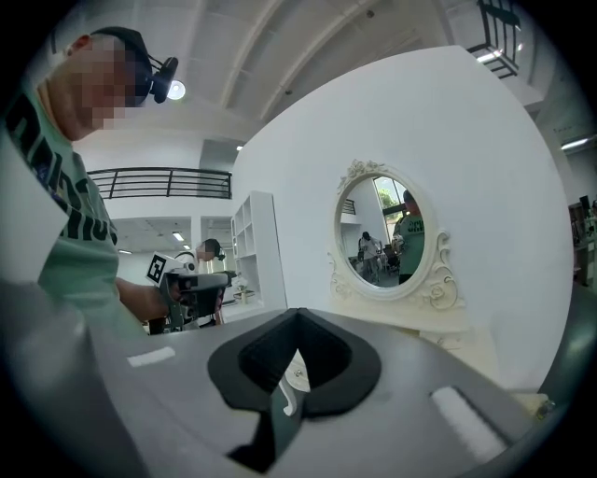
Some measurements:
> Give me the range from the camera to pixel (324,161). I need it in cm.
about 87 cm
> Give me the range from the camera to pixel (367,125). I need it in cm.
about 60 cm
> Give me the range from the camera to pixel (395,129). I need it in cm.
about 49 cm
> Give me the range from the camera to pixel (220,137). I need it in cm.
about 334 cm
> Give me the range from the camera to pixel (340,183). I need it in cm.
about 74 cm
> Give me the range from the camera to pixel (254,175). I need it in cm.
about 198 cm
